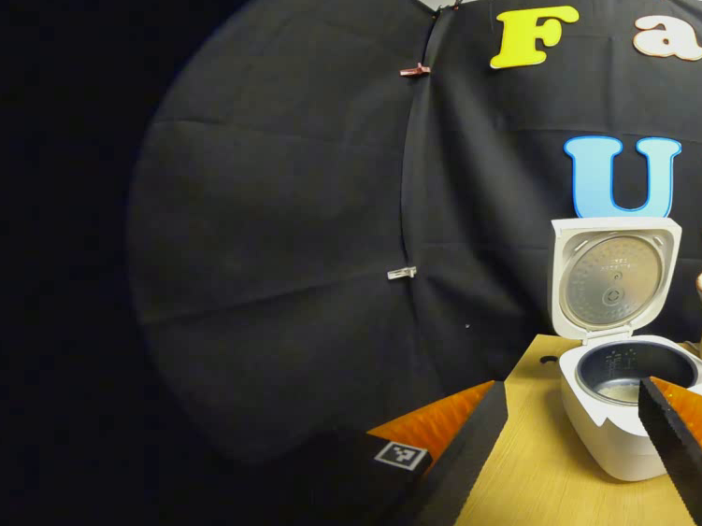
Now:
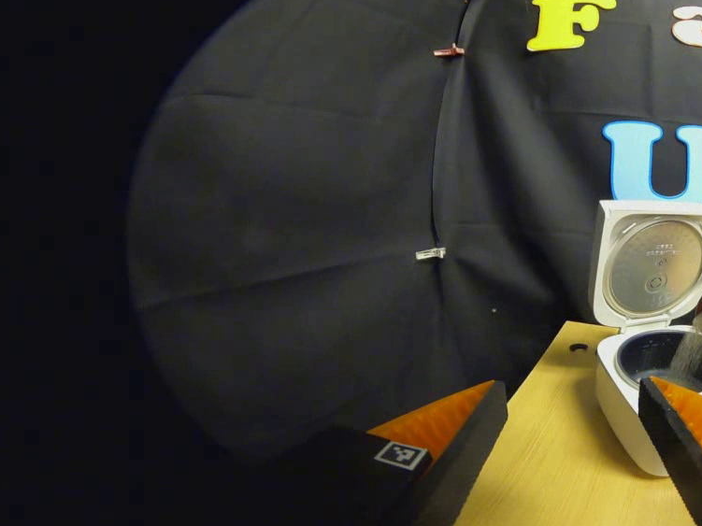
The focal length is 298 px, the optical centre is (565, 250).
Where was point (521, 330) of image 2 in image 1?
[492, 344]
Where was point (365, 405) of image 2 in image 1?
[347, 418]
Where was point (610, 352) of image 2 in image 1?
[572, 364]
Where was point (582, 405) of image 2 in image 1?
[551, 415]
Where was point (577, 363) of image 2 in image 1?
[546, 375]
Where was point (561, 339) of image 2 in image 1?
[532, 352]
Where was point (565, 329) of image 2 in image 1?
[536, 342]
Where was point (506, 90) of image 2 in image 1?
[470, 109]
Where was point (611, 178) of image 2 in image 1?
[574, 194]
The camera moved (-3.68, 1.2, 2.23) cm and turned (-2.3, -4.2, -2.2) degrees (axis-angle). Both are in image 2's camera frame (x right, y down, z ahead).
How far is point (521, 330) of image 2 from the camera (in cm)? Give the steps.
Match in image 1: (492, 344)
Lens distortion: too large to triangulate
Depth ≈ 96.6 cm
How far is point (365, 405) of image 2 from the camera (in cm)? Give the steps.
Match in image 1: (347, 418)
Lens distortion: too large to triangulate
Depth ≈ 58.1 cm
